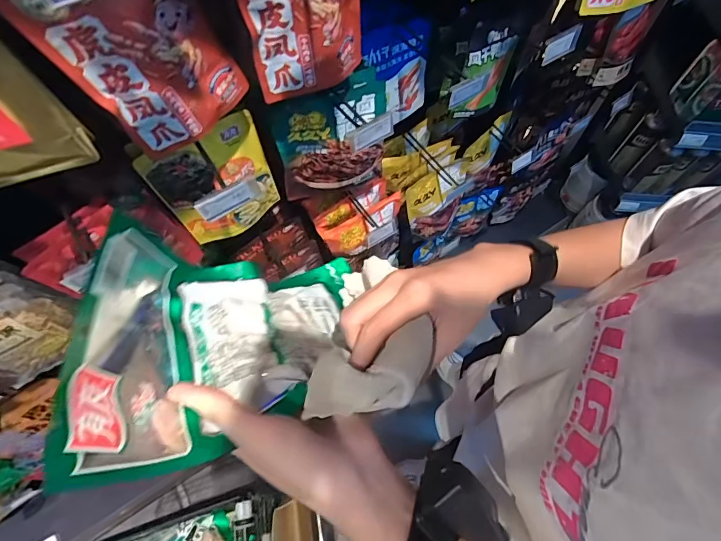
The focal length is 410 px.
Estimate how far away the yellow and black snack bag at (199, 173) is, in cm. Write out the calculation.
Opposite edges: (137, 172), (253, 120)
True size ~ 22.0 cm
Apparent size = sqrt((253 - 137)**2 + (172 - 120)**2) = 127 px
Depth = focal length * true size / apparent size = 410 * 22.0 / 127 = 71.0 cm
